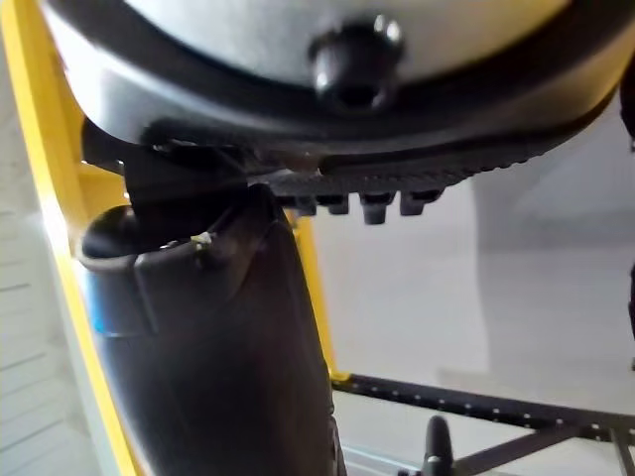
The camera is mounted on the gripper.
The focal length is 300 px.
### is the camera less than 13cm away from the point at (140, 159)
yep

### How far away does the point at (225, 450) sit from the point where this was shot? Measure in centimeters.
6.5

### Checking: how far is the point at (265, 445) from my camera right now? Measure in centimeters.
6.6

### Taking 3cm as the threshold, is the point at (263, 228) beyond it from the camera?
yep

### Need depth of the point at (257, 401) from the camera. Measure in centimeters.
6.6

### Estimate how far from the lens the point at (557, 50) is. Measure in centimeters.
4.7

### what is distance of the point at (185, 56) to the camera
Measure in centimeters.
4.9

